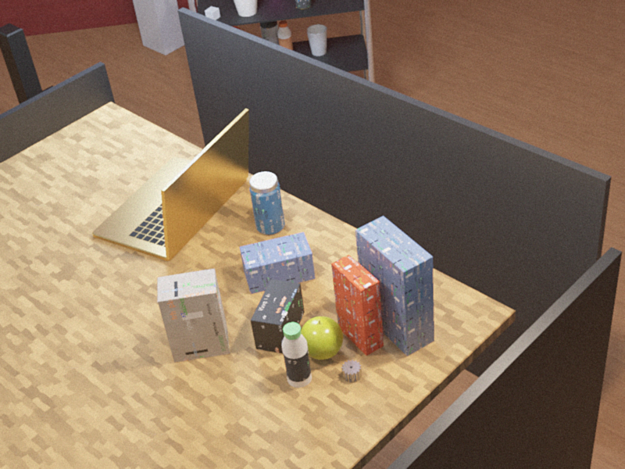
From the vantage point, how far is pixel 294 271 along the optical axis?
1938 mm

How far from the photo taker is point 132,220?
7.062 feet

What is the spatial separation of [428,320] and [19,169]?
3.824 ft

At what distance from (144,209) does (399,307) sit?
73.5 cm

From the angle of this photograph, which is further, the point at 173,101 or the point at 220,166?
the point at 173,101

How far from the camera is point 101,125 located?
8.186 ft

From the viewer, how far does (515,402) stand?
1497 mm

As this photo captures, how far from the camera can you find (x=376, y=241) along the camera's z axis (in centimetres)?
171.0

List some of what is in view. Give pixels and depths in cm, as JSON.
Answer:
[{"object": "gear", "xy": [351, 371], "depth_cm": 173.3}]

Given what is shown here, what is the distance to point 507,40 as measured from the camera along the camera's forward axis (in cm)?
391.1

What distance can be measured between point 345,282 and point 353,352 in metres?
0.155

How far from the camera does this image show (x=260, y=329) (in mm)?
1786

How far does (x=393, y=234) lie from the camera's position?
172.0 cm

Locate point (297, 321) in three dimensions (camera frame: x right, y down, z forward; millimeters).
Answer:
(-29, 168, 1853)

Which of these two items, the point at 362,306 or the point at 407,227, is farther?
the point at 407,227

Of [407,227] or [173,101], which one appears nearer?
[407,227]

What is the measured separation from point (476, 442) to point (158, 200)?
1040mm

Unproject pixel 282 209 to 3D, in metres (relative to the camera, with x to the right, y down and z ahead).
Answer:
(-0.065, -0.053, 2.069)
